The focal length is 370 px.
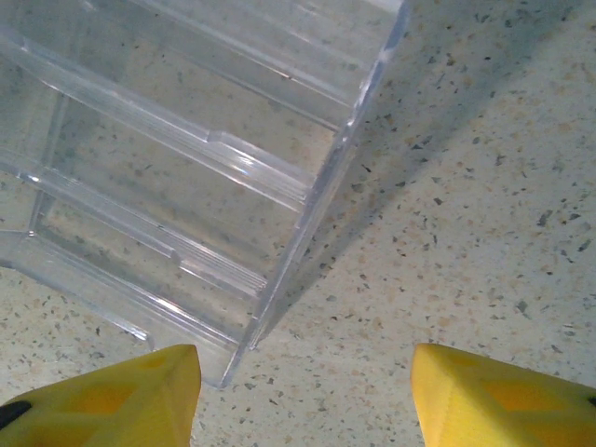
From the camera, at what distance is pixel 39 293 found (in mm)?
161

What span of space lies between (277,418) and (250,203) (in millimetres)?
94

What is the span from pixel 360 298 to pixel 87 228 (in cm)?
11.4

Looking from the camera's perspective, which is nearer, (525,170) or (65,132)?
(525,170)

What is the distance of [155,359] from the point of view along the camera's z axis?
0.267 feet

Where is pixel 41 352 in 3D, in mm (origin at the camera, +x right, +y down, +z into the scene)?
(-121, 59, 169)

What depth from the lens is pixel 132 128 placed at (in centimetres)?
13.6

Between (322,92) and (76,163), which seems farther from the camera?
(76,163)

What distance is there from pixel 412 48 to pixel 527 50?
34 mm

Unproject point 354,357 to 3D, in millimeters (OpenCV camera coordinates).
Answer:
(22, 51, 144)

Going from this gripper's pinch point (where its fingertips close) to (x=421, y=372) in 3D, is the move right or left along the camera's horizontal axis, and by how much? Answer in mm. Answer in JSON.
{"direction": "right", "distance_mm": 28}

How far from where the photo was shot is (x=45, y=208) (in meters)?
0.150

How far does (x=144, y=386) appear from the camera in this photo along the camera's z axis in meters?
0.068

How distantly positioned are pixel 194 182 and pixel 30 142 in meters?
0.070

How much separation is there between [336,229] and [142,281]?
84 mm

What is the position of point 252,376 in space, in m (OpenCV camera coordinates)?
(-0.020, 0.063, 0.153)

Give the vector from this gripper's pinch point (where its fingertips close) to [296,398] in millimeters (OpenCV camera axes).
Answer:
(-3, 37, 59)

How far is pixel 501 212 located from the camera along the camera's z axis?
0.401 ft

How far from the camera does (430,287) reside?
0.434ft

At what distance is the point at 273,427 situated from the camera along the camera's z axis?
158 millimetres

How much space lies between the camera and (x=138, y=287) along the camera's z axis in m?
0.152

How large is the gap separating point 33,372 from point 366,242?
0.556ft

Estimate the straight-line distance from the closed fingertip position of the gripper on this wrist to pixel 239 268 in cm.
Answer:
5.8

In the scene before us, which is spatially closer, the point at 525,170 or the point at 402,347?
the point at 525,170

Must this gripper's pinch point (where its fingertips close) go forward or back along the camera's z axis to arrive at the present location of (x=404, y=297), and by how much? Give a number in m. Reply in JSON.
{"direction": "forward", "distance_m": 0.042}
